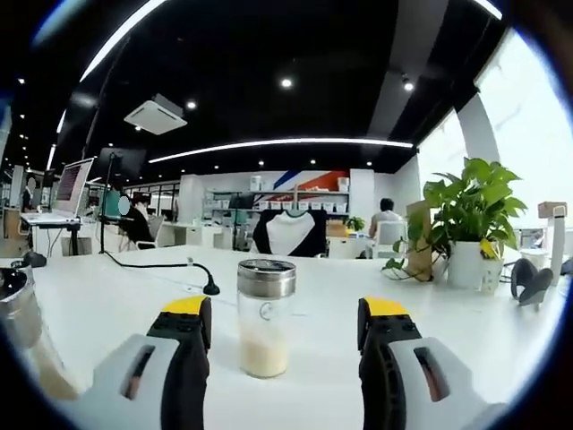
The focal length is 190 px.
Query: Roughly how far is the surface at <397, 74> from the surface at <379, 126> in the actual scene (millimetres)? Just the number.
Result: 1515
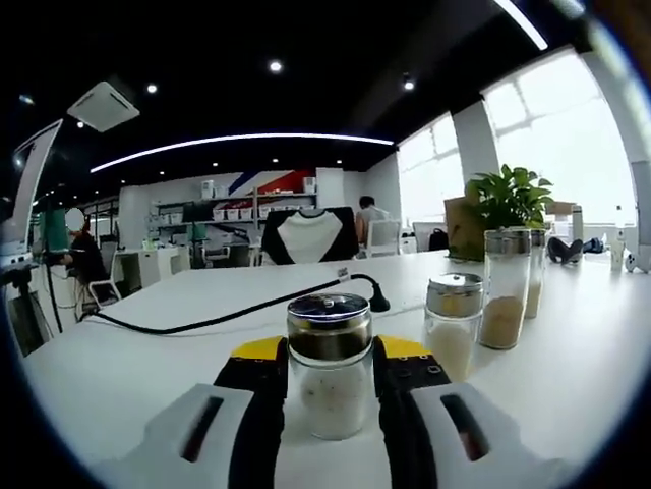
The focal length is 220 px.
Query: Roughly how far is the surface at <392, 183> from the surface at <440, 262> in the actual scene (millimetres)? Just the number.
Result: 3892
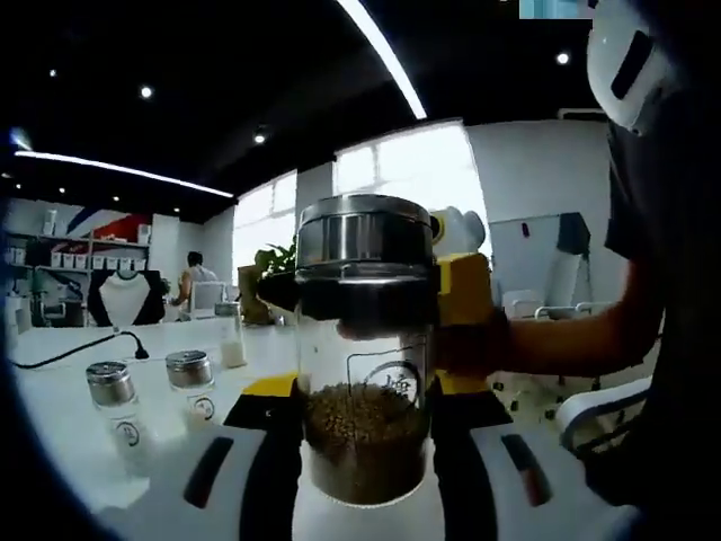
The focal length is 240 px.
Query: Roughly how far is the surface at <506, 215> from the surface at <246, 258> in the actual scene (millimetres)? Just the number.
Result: 3807
